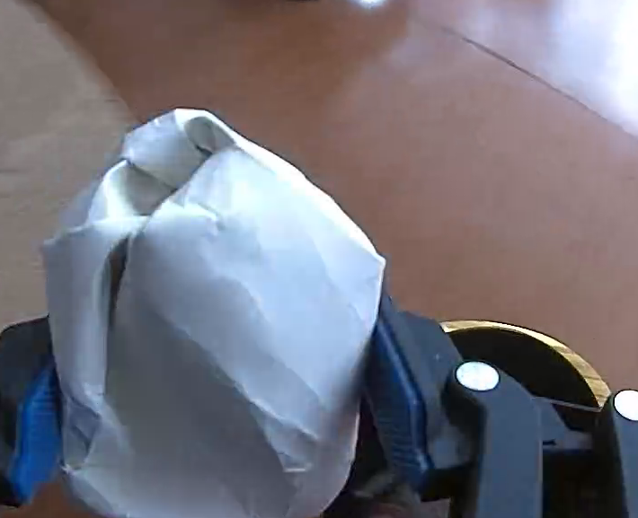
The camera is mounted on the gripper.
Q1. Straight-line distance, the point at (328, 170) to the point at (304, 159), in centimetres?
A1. 4.4 cm

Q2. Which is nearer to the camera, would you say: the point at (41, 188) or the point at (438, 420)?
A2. the point at (438, 420)

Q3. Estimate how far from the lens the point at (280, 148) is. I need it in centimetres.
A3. 85.9 cm

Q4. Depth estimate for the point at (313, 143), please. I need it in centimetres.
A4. 86.3 cm

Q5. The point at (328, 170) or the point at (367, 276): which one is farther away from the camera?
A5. the point at (328, 170)

